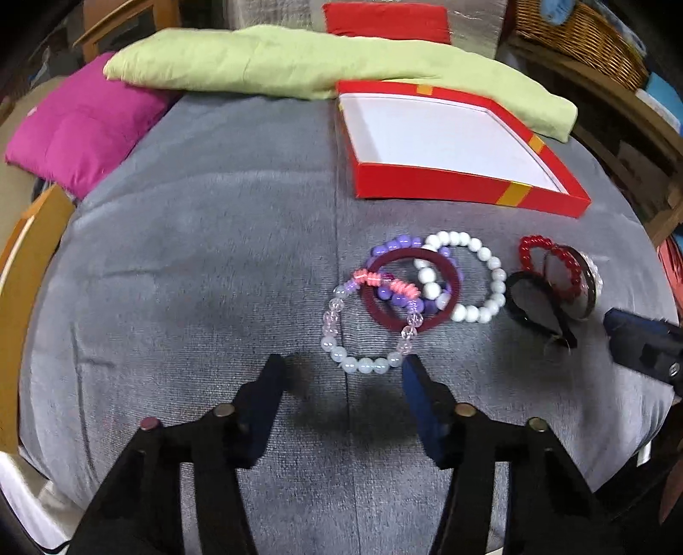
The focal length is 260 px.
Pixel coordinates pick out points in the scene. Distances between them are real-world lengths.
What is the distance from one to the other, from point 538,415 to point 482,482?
10.7cm

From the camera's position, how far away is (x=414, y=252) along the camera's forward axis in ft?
0.451

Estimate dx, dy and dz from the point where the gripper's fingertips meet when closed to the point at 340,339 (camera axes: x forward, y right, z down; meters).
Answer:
(0.005, 0.000, -0.010)

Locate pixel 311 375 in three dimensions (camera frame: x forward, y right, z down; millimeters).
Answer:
(126, -15, 42)

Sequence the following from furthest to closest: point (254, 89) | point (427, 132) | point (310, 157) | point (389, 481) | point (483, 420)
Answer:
1. point (254, 89)
2. point (427, 132)
3. point (310, 157)
4. point (389, 481)
5. point (483, 420)

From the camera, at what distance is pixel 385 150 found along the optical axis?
220 millimetres

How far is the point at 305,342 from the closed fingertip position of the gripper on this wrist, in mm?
21

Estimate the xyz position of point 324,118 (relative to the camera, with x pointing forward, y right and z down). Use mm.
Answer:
(278, -21, -221)

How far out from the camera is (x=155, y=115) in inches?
11.33

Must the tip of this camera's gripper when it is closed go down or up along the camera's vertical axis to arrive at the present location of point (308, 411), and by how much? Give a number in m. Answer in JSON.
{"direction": "down", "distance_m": 0.023}

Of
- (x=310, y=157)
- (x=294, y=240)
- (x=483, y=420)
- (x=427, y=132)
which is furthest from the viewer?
(x=427, y=132)

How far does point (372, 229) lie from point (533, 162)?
0.893ft

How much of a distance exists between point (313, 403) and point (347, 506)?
58 mm

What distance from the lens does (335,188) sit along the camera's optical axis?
20.0 cm

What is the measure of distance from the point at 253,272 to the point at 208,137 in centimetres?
23.9

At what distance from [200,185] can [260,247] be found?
11.2 centimetres

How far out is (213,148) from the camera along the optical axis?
241 mm

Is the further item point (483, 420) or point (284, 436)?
point (284, 436)

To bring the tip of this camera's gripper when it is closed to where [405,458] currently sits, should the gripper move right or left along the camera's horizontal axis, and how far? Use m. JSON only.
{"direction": "right", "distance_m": 0.032}

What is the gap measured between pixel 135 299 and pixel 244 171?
0.147 meters

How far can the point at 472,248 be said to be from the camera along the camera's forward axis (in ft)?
0.526

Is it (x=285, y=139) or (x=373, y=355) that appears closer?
(x=373, y=355)

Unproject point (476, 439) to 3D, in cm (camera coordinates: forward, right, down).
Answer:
(6.2, 4.1, 4.4)

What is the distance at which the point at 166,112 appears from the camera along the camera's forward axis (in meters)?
0.304

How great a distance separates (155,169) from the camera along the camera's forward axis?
227 mm

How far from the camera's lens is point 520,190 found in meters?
0.171

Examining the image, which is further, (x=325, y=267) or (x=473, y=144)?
(x=473, y=144)
